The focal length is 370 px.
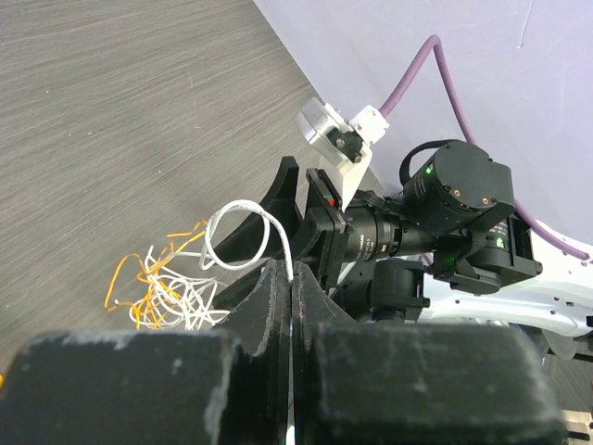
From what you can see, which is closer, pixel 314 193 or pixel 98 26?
pixel 314 193

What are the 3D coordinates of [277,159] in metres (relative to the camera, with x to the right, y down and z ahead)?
(-0.033, -0.106, 0.602)

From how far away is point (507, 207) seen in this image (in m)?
0.259

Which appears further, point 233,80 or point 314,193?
point 233,80

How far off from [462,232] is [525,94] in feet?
1.343

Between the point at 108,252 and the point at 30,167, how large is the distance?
0.123 m

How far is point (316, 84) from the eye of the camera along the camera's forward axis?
2.367 feet

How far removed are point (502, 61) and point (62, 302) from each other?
0.681 meters

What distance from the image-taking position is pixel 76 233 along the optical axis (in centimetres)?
40.0

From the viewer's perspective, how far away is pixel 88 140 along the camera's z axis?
1.428ft

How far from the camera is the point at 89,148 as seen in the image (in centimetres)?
43.3

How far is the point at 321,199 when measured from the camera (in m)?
0.268

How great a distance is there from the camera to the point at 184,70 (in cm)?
54.5

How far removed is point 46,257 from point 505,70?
26.62 inches

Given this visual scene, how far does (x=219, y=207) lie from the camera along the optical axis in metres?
0.514

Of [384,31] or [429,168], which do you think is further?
[384,31]

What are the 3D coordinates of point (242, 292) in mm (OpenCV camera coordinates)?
(-43, 53, 283)

